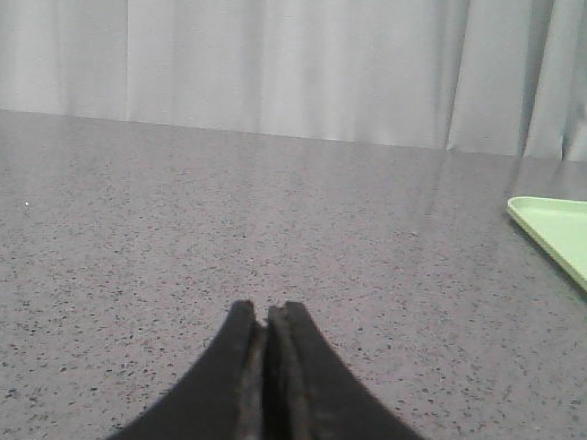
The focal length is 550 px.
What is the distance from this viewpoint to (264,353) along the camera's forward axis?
0.109 meters

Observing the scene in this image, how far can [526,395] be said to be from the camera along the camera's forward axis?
0.273m

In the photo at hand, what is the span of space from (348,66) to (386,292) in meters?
0.451

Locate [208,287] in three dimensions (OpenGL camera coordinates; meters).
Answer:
(-0.052, -0.042, -0.340)

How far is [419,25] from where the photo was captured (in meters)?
0.716

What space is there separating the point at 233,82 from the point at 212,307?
0.482 m

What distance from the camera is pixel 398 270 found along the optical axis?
389 millimetres

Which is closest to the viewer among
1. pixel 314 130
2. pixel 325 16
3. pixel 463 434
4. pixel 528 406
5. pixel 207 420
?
pixel 207 420

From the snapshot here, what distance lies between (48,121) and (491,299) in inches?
23.56

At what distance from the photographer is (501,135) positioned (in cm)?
76.6

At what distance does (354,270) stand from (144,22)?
1.622 feet

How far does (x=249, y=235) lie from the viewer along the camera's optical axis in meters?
0.422

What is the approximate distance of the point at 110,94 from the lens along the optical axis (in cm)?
74.1

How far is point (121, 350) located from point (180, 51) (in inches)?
21.12

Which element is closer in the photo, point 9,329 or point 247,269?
point 9,329

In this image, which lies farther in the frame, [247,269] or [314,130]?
[314,130]

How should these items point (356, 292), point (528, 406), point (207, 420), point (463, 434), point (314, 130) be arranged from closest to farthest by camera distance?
point (207, 420) → point (463, 434) → point (528, 406) → point (356, 292) → point (314, 130)

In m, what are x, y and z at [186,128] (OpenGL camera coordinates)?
(-0.147, 0.126, -0.755)

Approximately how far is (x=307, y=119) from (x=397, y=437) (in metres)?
0.705

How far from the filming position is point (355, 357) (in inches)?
11.27

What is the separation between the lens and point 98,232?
402 mm

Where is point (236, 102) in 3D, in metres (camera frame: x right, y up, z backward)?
(-0.077, 0.159, -0.748)

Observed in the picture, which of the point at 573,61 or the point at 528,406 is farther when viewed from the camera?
the point at 573,61
